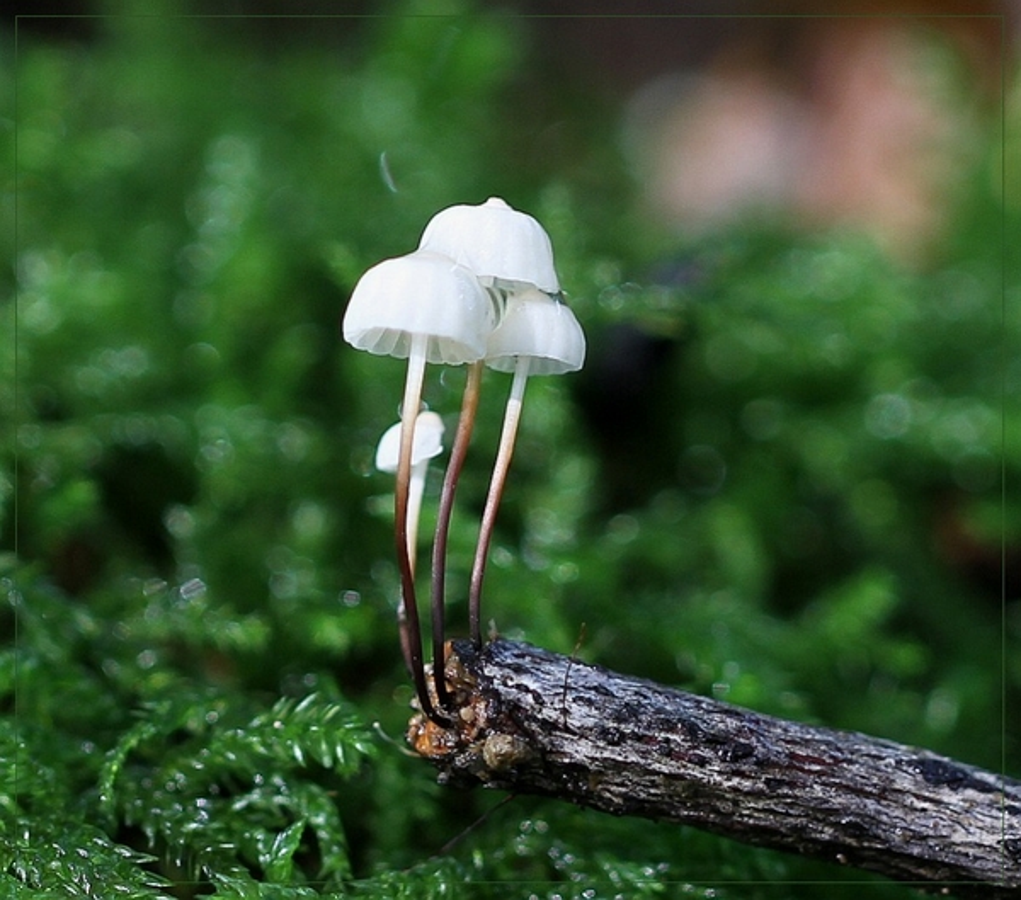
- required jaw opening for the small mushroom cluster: 0.02m
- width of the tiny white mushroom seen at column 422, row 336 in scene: 0.01m
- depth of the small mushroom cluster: 0.12m
